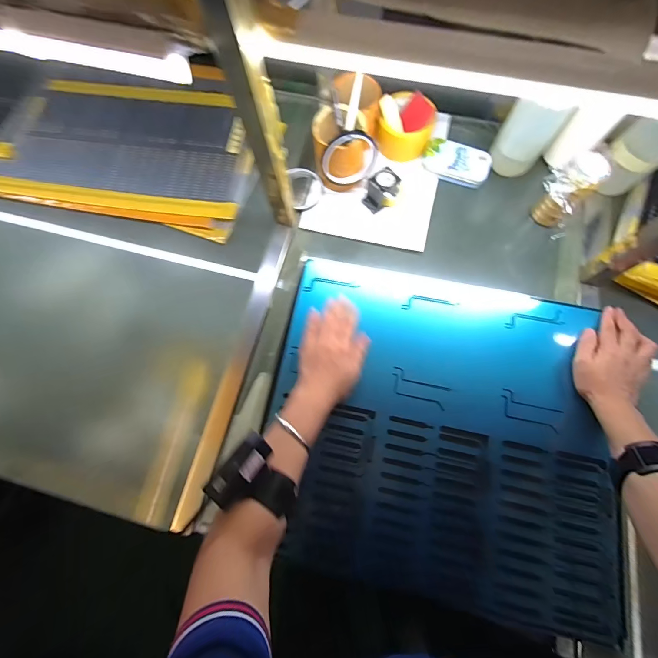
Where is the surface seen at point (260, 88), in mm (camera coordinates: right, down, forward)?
(-70, -250, 334)

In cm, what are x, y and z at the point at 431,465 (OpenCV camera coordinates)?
(14.4, 18.9, 45.6)

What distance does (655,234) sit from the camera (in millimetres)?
395

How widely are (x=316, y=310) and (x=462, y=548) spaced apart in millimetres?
384

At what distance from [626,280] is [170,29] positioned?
2.181ft

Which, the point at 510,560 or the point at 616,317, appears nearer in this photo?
the point at 510,560

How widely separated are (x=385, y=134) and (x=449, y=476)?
559mm

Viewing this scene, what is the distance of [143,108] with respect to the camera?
651 millimetres

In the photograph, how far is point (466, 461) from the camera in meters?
0.454

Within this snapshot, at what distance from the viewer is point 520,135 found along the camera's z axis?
1.667 feet

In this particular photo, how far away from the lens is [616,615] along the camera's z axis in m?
0.400

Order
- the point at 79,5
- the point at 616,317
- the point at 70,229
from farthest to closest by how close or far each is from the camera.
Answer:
the point at 70,229 → the point at 616,317 → the point at 79,5

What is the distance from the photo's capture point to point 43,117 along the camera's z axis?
2.139ft

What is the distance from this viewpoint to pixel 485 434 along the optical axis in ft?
1.505

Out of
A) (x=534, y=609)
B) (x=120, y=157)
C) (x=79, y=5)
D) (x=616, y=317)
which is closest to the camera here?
(x=79, y=5)

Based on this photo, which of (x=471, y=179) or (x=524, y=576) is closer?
(x=524, y=576)

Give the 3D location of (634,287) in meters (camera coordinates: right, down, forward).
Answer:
(0.477, -0.065, 0.500)

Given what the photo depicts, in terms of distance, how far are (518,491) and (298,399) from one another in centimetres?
32.4

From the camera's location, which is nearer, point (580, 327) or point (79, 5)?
point (79, 5)

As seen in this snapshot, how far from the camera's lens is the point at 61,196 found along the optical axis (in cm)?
58.7

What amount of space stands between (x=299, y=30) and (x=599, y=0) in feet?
0.849

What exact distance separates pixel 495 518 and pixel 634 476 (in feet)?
0.549

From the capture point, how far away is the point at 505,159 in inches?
21.68
